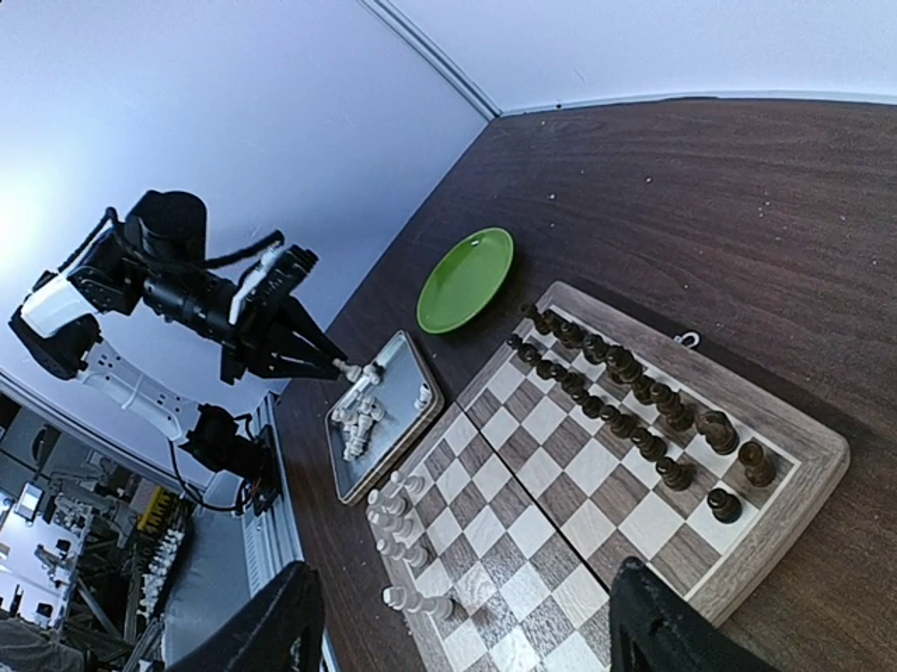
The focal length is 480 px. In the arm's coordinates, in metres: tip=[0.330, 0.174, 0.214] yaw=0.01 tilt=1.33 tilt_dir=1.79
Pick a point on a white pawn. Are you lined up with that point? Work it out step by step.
White pawn: at (412, 483)
Where the gripper would land if lowered straight down: (708, 642)
Offset right in the picture: about -0.204 m
Offset up in the picture: about 0.179 m
Picture right, in the arm's axes = (cos(yaw), sin(yaw)) = (cos(0.01), sin(0.01)) = (1.000, 0.010)
Picture up, in the arm's axes = (-sin(yaw), cos(yaw)) = (-0.010, 1.000)
Move = offset right * picture right + offset up * picture up = -0.204 * (1.000, 0.010) + 0.179 * (-0.010, 1.000) = (-0.206, 0.177) m
Goal = tip + move = (0.330, 0.174) + (-0.206, 0.177) = (0.124, 0.351) m
Length of the move = sqrt((-0.206)^2 + 0.177^2) = 0.272 m
Lined up (within 0.02 m)? 0.272 >= 0.02, so no
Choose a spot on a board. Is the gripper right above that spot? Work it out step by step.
Board: at (608, 510)
Where the gripper would land if lowered straight down: (708, 642)
Offset right in the picture: about -0.034 m
Offset up in the picture: about 0.092 m
Picture right, in the arm's axes = (cos(yaw), sin(yaw)) = (cos(0.01), sin(0.01)) = (1.000, 0.010)
Picture up, in the arm's axes = (-sin(yaw), cos(yaw)) = (-0.010, 1.000)
Move = offset right * picture right + offset up * picture up = -0.034 * (1.000, 0.010) + 0.092 * (-0.010, 1.000) = (-0.035, 0.092) m
Goal = tip + move = (0.330, 0.174) + (-0.035, 0.092) = (0.295, 0.266) m
Length of the move = sqrt((-0.035)^2 + 0.092^2) = 0.098 m
Lined up (within 0.02 m)? 0.098 >= 0.02, so no
